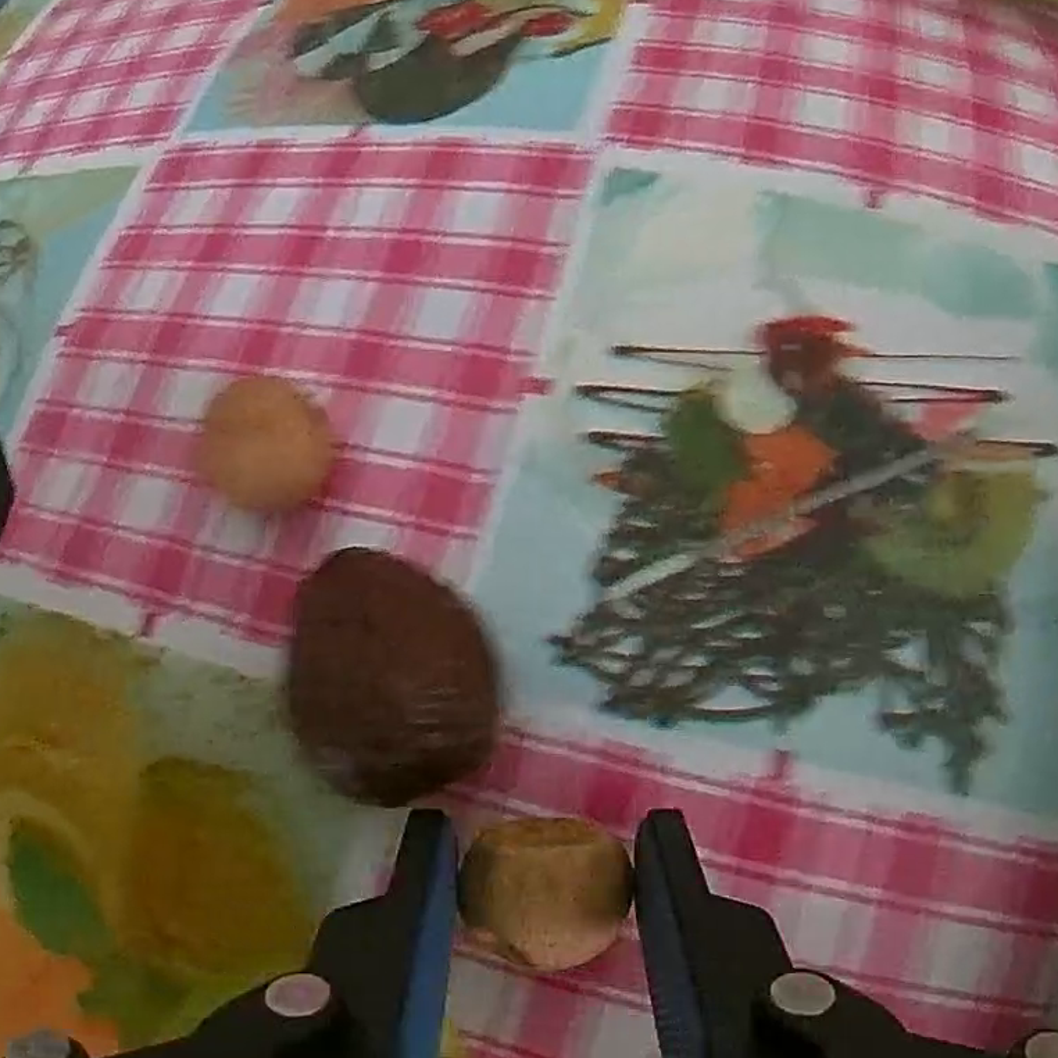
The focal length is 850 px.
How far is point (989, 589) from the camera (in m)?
0.137
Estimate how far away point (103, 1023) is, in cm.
13.9
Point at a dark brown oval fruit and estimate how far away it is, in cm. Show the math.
Location: (389, 661)
Edges: (392, 557), (392, 805)
Apparent size = 805 - 557 = 248 px
Real size ~ 3.8 cm
Distance from the camera = focal length * real size / apparent size = 850 * 3.8 / 248 = 13.0 cm
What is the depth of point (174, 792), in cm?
15.0
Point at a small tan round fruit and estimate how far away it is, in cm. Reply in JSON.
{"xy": [265, 442], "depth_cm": 14.4}
